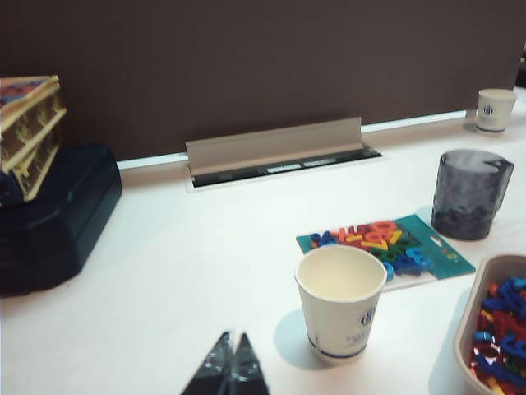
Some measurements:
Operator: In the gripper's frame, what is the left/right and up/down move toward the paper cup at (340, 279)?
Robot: 7.3 cm to the right, 15.4 cm down.
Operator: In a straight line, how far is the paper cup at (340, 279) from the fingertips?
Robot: Roughly 26.5 cm.
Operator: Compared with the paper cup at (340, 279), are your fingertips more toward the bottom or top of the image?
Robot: Bottom.
